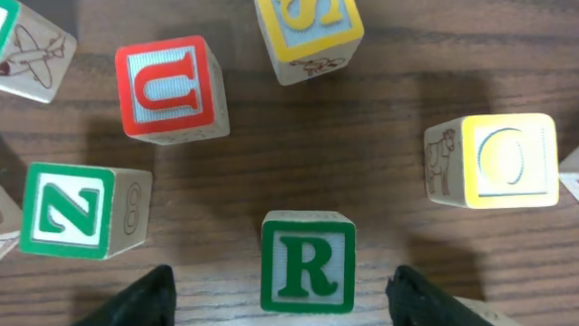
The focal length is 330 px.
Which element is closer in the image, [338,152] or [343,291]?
[343,291]

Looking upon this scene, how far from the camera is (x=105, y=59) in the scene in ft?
0.44

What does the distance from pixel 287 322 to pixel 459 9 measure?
0.483 feet

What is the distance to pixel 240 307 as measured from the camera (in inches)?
5.18

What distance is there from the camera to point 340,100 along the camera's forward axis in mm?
136

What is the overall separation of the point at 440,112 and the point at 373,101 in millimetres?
28

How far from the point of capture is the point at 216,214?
133 mm

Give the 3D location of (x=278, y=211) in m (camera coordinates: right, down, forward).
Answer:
(-0.004, 0.019, 0.131)

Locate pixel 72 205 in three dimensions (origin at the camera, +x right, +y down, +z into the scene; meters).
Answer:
(-0.070, 0.014, 0.103)

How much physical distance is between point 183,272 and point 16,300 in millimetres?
71

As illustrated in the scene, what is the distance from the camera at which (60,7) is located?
0.447 ft

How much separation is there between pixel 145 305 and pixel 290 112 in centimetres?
8.8

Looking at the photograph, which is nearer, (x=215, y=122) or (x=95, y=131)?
(x=215, y=122)

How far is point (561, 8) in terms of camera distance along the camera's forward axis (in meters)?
0.14

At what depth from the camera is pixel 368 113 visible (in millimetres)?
136

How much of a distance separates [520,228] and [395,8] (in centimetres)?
10.4

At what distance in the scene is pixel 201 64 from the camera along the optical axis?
0.10 meters

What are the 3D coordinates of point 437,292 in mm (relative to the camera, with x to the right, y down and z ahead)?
(34, 30, 76)

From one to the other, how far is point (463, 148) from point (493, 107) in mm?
46

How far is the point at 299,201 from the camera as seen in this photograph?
134 mm
